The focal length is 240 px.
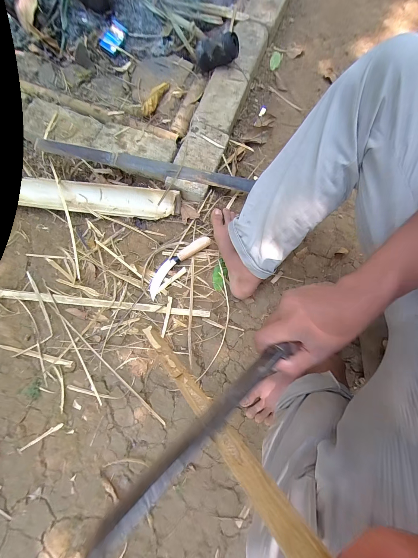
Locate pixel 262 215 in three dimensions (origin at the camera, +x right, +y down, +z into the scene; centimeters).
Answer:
(10.4, -12.3, 46.1)

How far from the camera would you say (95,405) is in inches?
21.69

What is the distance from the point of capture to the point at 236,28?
0.82 metres

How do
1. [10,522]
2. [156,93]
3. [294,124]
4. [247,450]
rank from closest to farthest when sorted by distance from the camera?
[247,450] < [10,522] < [156,93] < [294,124]

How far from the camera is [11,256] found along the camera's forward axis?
2.112 feet

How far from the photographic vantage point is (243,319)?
0.59 meters

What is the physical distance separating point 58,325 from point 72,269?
0.481 feet

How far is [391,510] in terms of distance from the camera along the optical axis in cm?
20.4

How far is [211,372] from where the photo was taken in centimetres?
56.6

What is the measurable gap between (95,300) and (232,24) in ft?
3.43

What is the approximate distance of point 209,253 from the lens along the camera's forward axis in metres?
0.62

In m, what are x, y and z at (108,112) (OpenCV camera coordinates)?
(-0.298, -0.491, 0.699)

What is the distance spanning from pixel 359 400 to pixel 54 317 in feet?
2.16

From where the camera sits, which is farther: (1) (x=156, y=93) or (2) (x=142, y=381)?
(1) (x=156, y=93)

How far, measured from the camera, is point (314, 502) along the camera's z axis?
0.703 feet

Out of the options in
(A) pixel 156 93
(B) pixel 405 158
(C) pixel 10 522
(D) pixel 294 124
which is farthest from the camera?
(D) pixel 294 124

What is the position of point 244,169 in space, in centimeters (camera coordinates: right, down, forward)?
(10.3, -31.8, 68.6)

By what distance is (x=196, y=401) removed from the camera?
0.25 meters

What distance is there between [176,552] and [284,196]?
2.484 feet

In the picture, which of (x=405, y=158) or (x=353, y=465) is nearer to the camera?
(x=353, y=465)

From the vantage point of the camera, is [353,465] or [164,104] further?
[164,104]

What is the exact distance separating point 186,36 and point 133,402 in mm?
1158

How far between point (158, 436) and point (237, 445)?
1.436 ft
